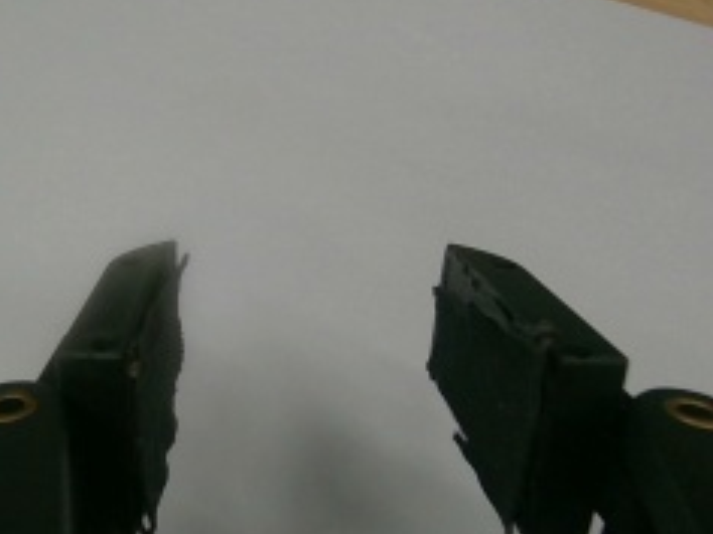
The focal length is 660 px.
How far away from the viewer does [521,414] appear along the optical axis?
0.273 ft

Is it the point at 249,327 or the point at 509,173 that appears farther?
the point at 509,173

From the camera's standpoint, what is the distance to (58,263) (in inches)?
6.93

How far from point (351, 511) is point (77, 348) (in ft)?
0.324

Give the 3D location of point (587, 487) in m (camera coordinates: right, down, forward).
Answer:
(0.027, 0.026, 0.083)

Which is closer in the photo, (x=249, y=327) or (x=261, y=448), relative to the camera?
(x=261, y=448)

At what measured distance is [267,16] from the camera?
0.278 metres

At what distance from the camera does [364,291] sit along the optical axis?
0.194 metres

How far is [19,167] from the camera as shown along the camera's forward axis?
0.196m

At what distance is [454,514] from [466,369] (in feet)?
0.242

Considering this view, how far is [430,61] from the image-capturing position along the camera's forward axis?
27.8cm

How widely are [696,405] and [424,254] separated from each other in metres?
0.133

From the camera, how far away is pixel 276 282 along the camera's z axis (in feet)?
0.620

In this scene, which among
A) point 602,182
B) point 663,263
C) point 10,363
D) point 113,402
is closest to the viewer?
point 113,402

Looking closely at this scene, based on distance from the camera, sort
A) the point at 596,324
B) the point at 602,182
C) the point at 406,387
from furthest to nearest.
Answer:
the point at 602,182 → the point at 596,324 → the point at 406,387

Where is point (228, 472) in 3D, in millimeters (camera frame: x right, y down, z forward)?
(-30, 48, 151)

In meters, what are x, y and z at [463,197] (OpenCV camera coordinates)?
(0.035, -0.023, 0.229)

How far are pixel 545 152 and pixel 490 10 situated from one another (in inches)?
3.88

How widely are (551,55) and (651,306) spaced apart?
0.435 ft

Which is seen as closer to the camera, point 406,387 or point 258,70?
point 406,387

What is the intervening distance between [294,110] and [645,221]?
0.413 feet

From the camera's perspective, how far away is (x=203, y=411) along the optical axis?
159 millimetres

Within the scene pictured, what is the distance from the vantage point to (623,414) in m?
0.079
